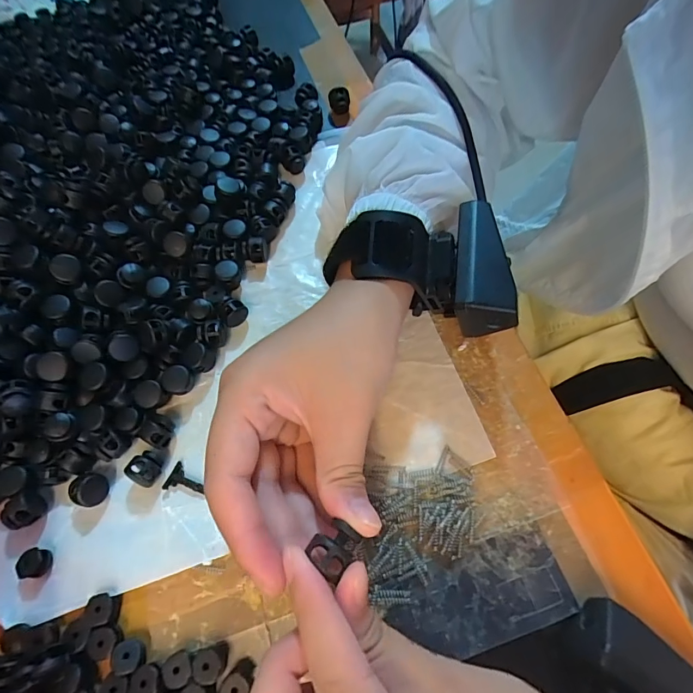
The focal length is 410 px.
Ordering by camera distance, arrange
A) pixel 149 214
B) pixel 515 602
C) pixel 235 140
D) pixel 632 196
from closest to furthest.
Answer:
pixel 515 602 → pixel 632 196 → pixel 149 214 → pixel 235 140

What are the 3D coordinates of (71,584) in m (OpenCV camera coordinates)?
(-0.140, 0.121, 0.208)

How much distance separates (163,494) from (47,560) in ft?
0.207

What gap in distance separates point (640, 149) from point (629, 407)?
19.1 centimetres

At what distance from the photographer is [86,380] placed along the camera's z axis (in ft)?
0.759

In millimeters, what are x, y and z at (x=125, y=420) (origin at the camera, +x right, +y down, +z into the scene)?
(-126, 42, 233)

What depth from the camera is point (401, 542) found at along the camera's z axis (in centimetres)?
21.0

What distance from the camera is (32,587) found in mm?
208

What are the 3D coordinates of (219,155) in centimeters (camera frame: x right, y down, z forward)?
(-9.4, -14.2, 30.4)

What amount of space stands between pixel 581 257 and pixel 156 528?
31.1 centimetres

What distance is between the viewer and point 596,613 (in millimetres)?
180

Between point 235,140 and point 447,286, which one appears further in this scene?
point 235,140

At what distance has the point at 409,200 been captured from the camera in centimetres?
22.4

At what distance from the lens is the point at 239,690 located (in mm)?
182

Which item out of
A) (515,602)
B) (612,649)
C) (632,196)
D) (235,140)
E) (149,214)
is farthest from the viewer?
(235,140)

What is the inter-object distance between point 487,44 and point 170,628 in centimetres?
35.8

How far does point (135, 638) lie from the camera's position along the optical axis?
0.657 ft

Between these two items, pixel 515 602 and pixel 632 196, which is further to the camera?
pixel 632 196

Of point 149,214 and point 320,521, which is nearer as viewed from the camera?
point 320,521

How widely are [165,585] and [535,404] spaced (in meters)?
0.223

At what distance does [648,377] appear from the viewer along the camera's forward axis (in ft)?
1.081

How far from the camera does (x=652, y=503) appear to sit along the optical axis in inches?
12.46

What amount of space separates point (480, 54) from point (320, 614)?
0.296 metres
